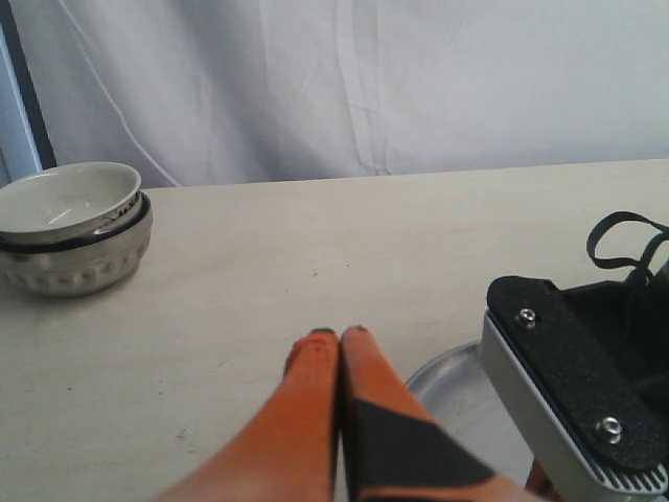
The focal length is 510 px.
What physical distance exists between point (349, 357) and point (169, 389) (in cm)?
30.5

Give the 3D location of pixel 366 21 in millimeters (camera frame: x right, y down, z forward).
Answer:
(43, -266, 668)

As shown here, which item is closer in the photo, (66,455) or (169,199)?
(66,455)

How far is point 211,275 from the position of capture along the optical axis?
19.26 inches

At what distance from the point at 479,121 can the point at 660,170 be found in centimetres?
25.6

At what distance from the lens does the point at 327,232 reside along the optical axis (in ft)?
1.849

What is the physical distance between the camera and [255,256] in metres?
0.520

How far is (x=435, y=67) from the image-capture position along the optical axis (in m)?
0.706

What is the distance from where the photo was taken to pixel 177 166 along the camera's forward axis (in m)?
0.734

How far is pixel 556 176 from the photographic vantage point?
0.708 m

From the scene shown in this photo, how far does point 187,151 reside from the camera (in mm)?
726

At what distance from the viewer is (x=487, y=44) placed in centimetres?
69.9

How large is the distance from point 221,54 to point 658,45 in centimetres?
60.0

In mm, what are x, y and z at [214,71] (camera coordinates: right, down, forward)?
(-155, -205, 680)

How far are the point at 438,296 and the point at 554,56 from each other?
0.444 m

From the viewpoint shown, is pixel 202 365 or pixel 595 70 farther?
pixel 595 70

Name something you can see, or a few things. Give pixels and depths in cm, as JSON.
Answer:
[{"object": "dark upright strip", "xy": [24, 93], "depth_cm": 67.1}, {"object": "bowl", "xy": [68, 199], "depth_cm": 48.6}]

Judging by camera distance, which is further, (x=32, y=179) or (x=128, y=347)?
(x=32, y=179)
